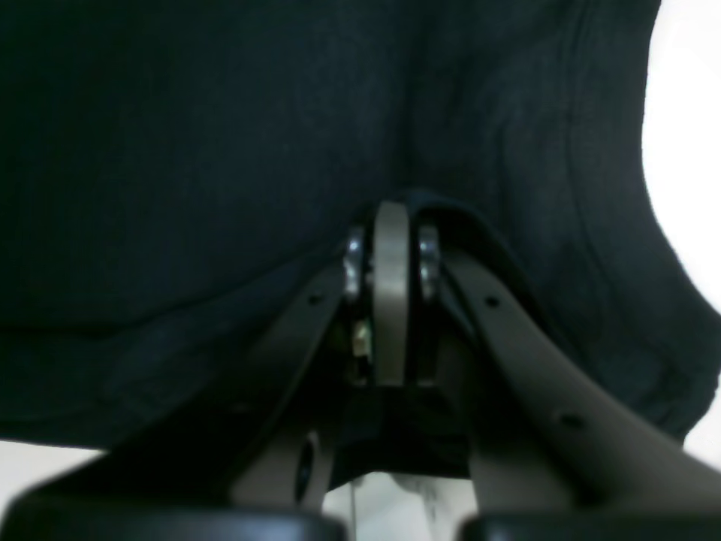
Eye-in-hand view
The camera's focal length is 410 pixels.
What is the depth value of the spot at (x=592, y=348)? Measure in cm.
It's 15.0 centimeters away.
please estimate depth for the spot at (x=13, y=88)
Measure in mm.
Somewhere near 214 millimeters.
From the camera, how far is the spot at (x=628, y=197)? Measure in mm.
Roughly 144 millimeters from the viewpoint.
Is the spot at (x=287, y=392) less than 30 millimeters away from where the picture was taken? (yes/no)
No.
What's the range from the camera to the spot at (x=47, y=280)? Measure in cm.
About 21.6 centimeters from the camera.
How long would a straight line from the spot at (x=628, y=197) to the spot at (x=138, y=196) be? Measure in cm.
Best guess: 20.7 centimeters.
